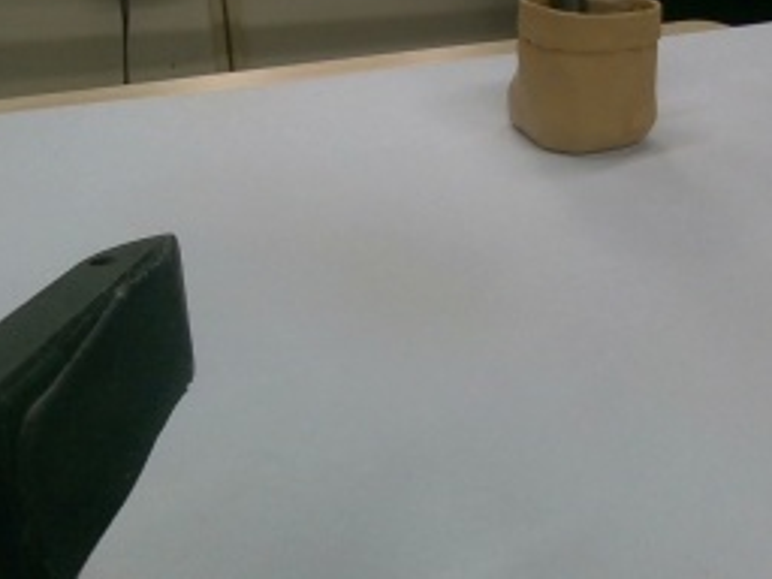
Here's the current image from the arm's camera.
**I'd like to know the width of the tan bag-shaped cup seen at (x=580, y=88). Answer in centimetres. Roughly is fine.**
Around 8 cm

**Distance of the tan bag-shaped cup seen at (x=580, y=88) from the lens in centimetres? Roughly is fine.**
Around 34 cm

